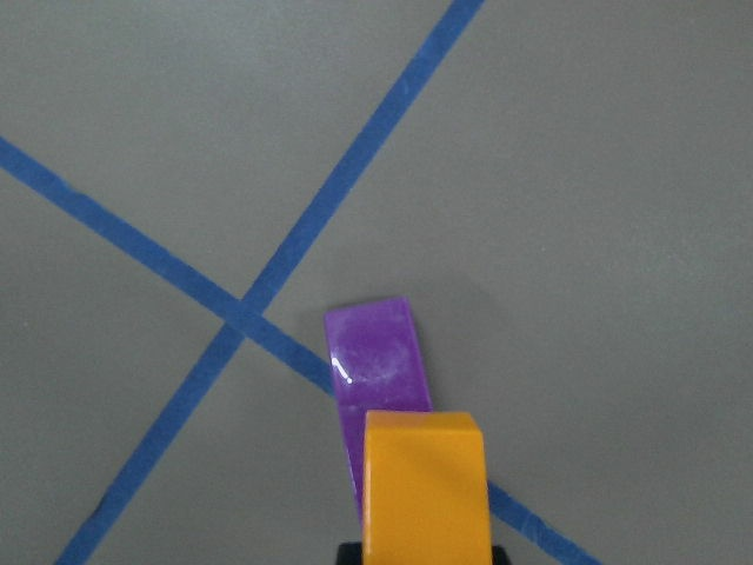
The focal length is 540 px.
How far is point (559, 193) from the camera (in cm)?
20.9
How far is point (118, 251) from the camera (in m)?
0.210
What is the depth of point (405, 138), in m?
0.209
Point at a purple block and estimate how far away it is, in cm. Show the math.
Location: (374, 356)
Opposite edges: (340, 414), (429, 397)
Size in the image = sqrt((429 - 340)**2 + (414 - 397)**2) = 91 px
Actual size ~ 3.0 cm
Distance = focal length * actual size / size in the image = 540 * 3.0 / 91 = 17.8 cm
